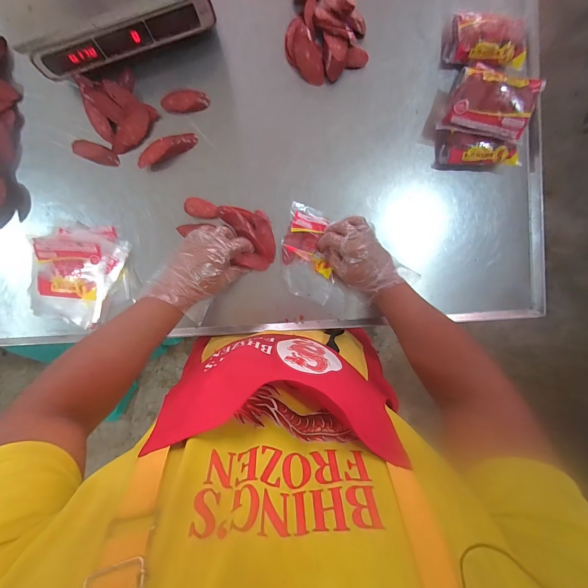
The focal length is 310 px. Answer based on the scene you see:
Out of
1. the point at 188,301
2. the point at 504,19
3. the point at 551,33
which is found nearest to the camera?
the point at 188,301

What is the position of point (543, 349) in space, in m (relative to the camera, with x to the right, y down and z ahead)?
(1.055, 0.233, 1.295)

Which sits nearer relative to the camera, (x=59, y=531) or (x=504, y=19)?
(x=59, y=531)

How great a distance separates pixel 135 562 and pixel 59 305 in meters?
0.637

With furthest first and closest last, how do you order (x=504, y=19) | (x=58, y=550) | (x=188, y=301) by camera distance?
1. (x=504, y=19)
2. (x=188, y=301)
3. (x=58, y=550)

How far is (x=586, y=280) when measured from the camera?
1.373m

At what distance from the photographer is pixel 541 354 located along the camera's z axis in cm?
130.5

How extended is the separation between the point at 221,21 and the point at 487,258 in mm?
713

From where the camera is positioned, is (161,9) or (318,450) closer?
(318,450)

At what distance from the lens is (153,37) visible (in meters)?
0.580

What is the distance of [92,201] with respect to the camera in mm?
643

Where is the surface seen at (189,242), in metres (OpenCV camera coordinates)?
(-0.194, -0.095, 0.568)

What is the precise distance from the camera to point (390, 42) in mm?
595

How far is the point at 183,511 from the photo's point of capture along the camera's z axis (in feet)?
0.675

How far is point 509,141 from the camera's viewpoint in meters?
0.554

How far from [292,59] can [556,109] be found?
5.016 feet

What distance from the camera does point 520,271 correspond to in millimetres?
617

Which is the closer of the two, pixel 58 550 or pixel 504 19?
pixel 58 550

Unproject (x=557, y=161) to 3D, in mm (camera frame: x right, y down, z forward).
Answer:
(1232, -622, 1433)

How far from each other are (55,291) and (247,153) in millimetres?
497

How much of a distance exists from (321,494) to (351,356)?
349mm

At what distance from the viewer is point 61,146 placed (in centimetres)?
64.2

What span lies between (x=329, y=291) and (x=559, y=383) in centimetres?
130.6
